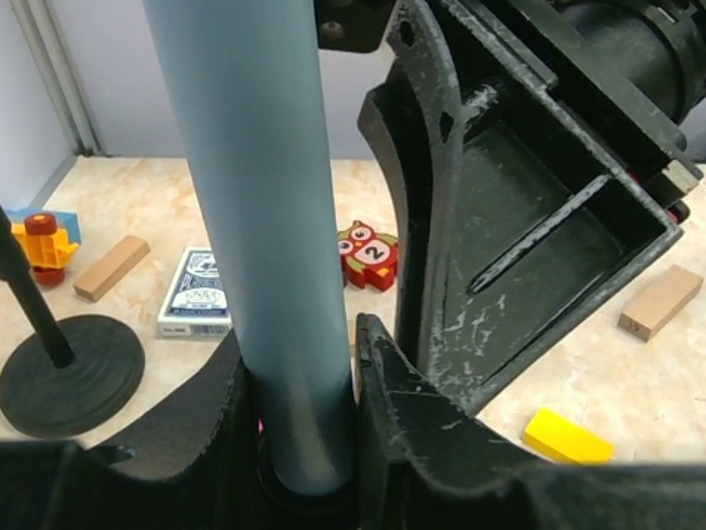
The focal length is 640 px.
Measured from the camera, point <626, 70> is 19.4 centimeters away.
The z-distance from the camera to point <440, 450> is 7.6 centimeters.
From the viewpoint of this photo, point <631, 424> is 44.3 centimeters away.
